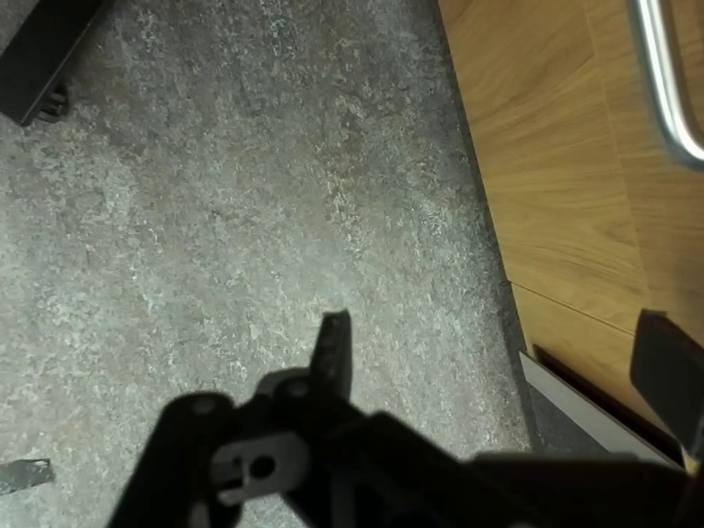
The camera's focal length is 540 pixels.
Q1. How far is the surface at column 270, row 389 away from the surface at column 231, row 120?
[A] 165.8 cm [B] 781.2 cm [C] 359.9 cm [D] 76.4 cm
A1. D

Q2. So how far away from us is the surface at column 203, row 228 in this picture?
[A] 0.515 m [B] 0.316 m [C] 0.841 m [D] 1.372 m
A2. C

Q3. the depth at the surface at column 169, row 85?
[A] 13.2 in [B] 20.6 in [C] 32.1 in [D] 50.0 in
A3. C

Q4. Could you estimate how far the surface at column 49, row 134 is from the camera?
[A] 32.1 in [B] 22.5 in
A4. A

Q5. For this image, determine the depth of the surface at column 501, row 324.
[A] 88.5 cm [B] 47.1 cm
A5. A

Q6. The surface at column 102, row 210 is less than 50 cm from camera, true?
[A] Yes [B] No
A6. B

